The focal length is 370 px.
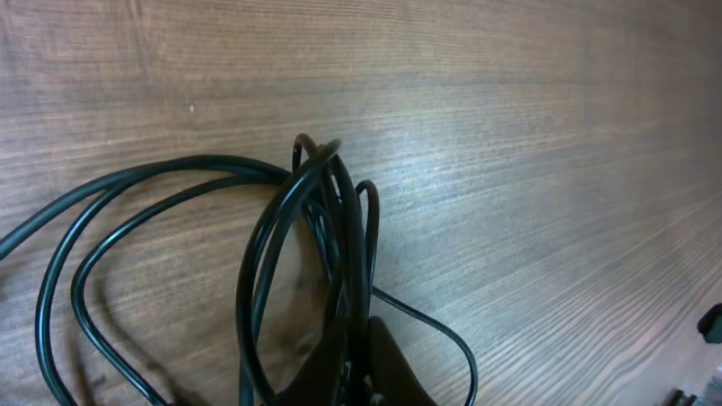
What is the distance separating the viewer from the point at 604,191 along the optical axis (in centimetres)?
33.8

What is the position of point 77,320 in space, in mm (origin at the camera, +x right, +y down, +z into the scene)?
(-98, 40, 125)

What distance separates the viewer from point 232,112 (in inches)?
5.97

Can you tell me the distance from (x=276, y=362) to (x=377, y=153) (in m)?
0.11

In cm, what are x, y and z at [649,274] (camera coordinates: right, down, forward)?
(32.1, 7.9, 40.4)

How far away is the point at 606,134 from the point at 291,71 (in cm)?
31.1

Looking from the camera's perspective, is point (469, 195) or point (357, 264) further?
point (469, 195)

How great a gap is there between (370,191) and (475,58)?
0.404ft

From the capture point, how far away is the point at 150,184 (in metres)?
0.14

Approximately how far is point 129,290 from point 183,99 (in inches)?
2.93

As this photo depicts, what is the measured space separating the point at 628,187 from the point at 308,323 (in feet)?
1.18

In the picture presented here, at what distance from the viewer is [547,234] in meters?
0.29

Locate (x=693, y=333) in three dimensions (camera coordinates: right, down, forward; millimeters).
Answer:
(455, 177, 497)

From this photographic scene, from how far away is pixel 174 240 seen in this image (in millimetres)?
141

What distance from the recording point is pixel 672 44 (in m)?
0.42

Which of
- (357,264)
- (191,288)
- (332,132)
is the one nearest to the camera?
(357,264)

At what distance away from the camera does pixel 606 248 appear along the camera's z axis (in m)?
0.34

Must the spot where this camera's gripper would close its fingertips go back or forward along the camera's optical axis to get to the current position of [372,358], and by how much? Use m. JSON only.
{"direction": "back", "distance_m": 0.027}

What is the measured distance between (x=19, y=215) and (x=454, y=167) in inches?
7.90

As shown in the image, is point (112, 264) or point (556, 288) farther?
point (556, 288)

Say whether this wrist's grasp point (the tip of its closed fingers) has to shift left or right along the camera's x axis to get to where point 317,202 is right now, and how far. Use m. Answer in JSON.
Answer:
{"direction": "left", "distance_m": 0.018}

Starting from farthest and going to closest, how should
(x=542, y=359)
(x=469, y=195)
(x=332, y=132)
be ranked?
(x=542, y=359), (x=469, y=195), (x=332, y=132)

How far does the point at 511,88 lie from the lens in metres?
0.26

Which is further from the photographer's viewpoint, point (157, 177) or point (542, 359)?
point (542, 359)

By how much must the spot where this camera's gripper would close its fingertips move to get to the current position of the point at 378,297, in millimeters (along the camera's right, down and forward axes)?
(10, 16, 101)

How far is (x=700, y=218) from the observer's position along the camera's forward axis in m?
0.50

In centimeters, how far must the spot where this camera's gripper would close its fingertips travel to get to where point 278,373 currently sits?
9.1
